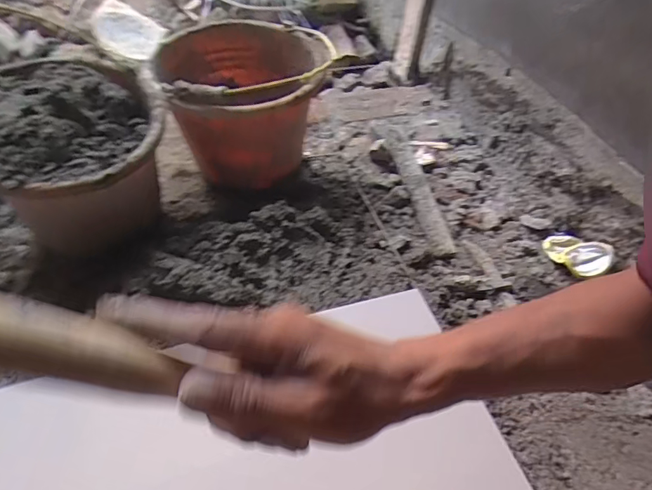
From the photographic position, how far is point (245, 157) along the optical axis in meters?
0.751

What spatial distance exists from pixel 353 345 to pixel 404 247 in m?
0.507

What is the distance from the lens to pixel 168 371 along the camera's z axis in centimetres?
20.6

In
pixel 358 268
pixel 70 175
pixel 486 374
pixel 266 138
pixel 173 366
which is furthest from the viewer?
pixel 266 138

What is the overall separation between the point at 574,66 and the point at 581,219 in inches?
10.05

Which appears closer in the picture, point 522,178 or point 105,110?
point 105,110

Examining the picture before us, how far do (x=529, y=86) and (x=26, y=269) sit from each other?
837 millimetres

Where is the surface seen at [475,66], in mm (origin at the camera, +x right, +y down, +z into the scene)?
(283, -336, 882)

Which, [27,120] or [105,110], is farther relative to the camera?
[105,110]

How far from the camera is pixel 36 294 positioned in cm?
66.5

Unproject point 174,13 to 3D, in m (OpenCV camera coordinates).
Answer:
(-0.418, -0.636, 1.286)

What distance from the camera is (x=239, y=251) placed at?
62.6 centimetres

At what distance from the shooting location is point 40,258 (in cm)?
67.2

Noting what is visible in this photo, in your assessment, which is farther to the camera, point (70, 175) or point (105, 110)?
point (105, 110)

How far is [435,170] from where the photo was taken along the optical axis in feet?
2.941

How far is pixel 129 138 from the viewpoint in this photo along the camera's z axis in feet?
2.110

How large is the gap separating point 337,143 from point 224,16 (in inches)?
24.39

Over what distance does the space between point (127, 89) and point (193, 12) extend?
0.744 meters

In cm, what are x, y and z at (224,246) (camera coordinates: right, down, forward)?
(-13.8, 0.2, 63.2)

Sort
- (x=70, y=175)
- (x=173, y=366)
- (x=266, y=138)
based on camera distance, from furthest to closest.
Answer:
(x=266, y=138), (x=70, y=175), (x=173, y=366)

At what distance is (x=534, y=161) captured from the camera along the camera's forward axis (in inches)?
32.16

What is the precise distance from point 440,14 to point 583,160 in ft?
1.381

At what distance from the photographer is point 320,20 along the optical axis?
1.443 m
